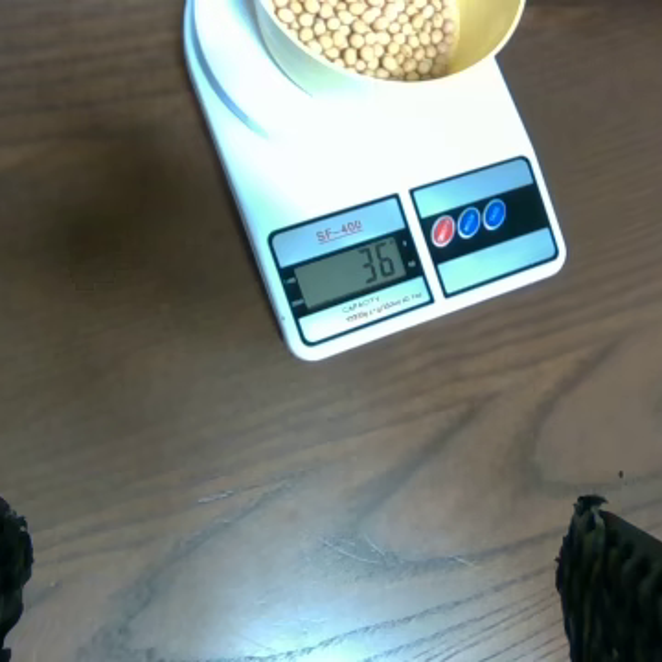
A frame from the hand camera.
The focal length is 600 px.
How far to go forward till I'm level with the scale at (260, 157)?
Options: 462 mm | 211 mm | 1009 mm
211 mm
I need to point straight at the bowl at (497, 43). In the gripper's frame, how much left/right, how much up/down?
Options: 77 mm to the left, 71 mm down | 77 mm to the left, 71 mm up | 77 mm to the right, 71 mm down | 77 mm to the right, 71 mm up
77 mm to the right, 71 mm up
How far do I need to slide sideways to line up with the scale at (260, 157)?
19 mm to the left
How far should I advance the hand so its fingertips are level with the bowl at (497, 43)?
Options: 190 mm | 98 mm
190 mm
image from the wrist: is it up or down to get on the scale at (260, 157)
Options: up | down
up
